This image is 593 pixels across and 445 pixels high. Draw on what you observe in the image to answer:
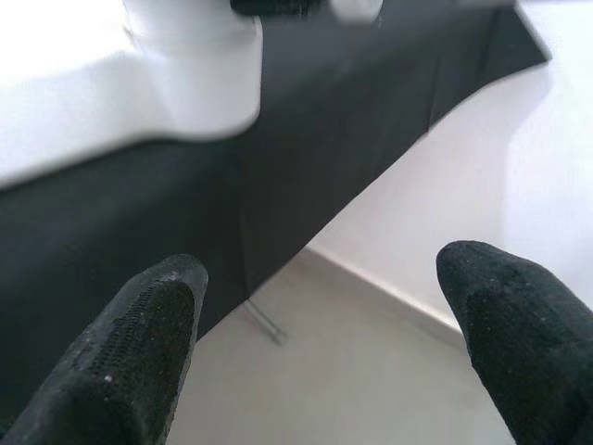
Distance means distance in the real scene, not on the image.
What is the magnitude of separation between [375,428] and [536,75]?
766 millimetres

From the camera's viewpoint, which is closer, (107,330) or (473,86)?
(107,330)

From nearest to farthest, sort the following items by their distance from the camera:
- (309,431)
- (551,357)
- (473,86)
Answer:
(551,357) → (473,86) → (309,431)

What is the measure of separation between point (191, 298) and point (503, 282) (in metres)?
0.065

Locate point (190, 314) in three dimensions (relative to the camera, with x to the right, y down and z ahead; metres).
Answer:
(-0.025, 0.020, 0.084)

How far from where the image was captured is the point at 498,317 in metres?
0.072

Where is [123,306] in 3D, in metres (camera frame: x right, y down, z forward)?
(-0.033, 0.015, 0.071)

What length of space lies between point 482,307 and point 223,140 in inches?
7.76

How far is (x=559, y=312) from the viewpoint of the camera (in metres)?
0.064

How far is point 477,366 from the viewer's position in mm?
81

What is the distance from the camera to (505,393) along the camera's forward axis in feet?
0.234

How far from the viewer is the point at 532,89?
53.8 cm

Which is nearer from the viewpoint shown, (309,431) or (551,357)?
(551,357)

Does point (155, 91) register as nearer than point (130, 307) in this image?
No

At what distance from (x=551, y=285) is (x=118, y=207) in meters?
0.191

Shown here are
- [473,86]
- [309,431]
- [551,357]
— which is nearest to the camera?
[551,357]

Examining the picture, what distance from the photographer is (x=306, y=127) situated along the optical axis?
0.285 m

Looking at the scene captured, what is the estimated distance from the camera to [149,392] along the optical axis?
0.214 feet

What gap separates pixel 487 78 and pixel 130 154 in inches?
18.02

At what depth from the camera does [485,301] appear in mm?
75

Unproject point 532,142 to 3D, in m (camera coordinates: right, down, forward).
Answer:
(0.352, -0.127, 0.574)

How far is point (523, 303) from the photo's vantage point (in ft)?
0.224

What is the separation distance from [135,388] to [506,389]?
0.066m
